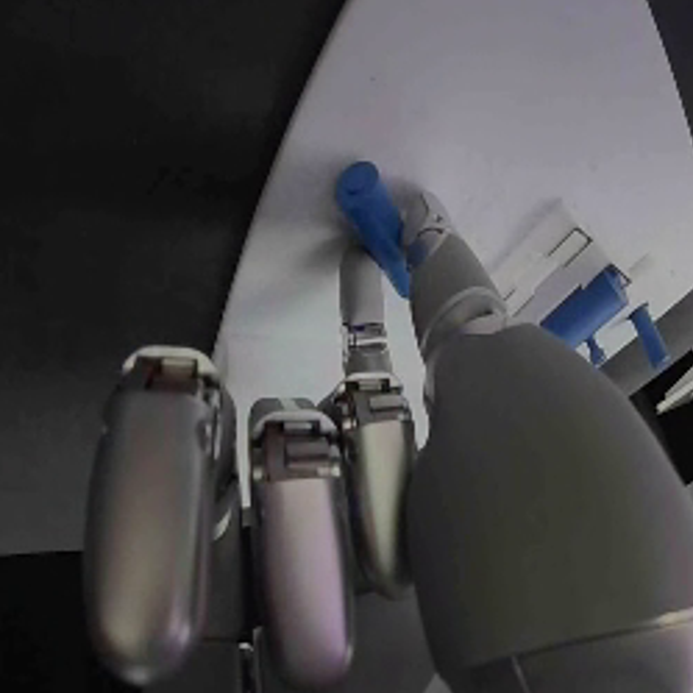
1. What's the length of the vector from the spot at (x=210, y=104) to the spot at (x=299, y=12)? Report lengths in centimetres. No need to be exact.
It's about 3 cm.
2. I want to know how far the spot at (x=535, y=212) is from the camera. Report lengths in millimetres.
About 141 mm.
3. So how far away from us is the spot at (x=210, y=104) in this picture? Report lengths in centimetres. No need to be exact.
About 9 cm.
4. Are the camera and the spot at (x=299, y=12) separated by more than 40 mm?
yes
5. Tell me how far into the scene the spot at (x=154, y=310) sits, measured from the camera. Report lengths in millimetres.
Looks like 137 mm.
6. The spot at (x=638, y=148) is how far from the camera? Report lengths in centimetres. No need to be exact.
About 12 cm.
